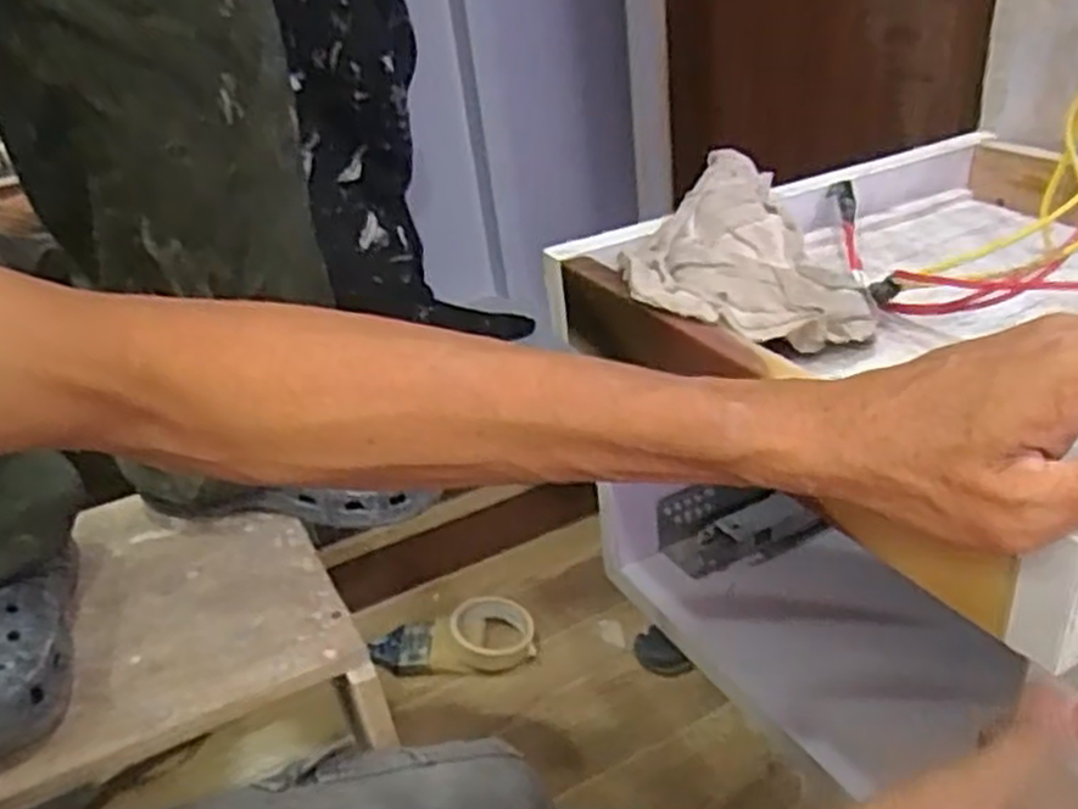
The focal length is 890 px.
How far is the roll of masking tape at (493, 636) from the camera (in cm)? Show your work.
Opposite edges: (448, 635), (538, 635)
Physical size ~ 10.3 cm
Apparent size = 538 - 448 = 90 px
Distance from the camera = focal length * physical size / apparent size = 890 * 10.3 / 90 = 101.9 cm
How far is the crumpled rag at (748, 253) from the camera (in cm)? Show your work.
Opposite edges: (693, 186), (871, 343)
Physical size ~ 12.6 cm
Apparent size = sqrt((871 - 693)**2 + (343 - 186)**2) = 237 px
Distance from the camera = focal length * physical size / apparent size = 890 * 12.6 / 237 = 47.3 cm
